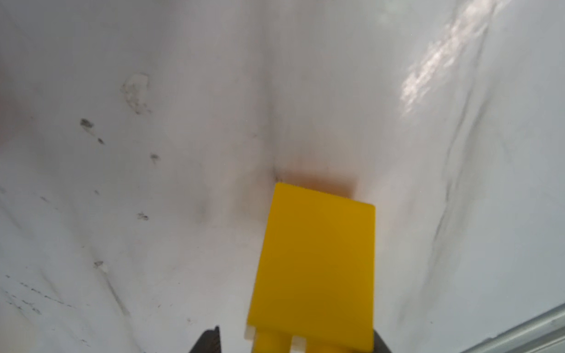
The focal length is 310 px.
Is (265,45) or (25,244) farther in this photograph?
(25,244)

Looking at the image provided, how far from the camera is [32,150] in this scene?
11.5 centimetres

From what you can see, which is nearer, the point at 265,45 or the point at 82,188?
the point at 265,45

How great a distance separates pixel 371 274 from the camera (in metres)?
0.081

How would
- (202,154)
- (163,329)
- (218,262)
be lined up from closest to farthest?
(202,154), (218,262), (163,329)

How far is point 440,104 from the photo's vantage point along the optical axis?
0.283ft

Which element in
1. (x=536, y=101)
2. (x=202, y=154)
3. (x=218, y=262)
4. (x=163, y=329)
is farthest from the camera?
(x=163, y=329)

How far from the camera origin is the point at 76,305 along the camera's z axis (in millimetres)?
177

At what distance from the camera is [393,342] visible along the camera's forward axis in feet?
0.526

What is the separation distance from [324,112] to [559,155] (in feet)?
0.235

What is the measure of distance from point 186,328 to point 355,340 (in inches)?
5.27

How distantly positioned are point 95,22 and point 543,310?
0.642 feet

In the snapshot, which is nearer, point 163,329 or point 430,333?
point 430,333

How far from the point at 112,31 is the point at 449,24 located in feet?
0.291

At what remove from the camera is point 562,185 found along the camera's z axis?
0.096 metres

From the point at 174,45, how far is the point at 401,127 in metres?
0.069

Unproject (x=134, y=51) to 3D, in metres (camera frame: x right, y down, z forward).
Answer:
(-0.042, -0.033, 0.089)

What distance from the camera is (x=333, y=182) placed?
106mm

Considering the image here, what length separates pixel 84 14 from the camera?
0.085 m

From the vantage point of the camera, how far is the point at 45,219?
0.449 ft

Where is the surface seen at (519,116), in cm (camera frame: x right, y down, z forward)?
(6.7, -1.6, 8.5)

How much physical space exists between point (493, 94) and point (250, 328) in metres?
0.086

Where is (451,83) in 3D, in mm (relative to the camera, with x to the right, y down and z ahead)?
(46, -24, 83)
